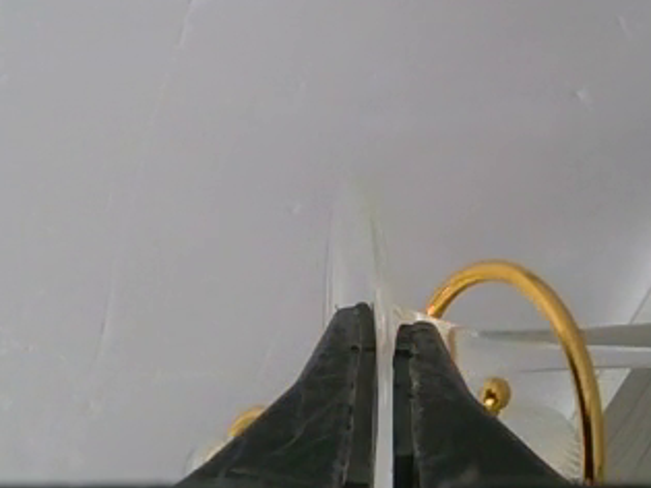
Query: Determine whether the spot at (437, 98) is positioned at a distance of less than 74 centimetres from the camera. Return a boolean.
Result: true
Query: What's the z-distance of the spot at (17, 280) from the camera? Write numbers in words.
Result: forty centimetres
Query: Which is nearer in depth, the spot at (621, 207) or the spot at (54, 125)?
Result: the spot at (54, 125)
Query: What's the range from the camera to the spot at (575, 87)? Write numbers in words.
Result: forty-five centimetres
Query: Depth reading at the spot at (492, 462)? Write numbers in words.
Result: nine centimetres
Query: camera to the spot at (300, 249) distance pls
Write numbers in words.
Result: forty-five centimetres
